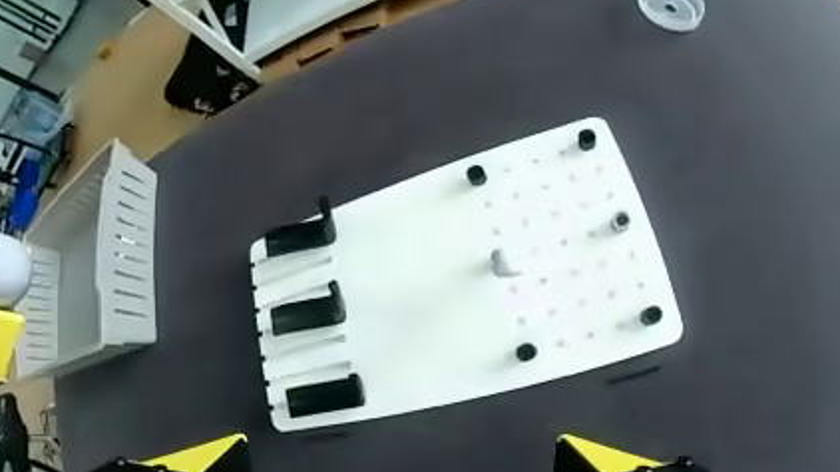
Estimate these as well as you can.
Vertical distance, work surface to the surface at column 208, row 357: 0.0cm
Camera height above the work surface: 26.8cm
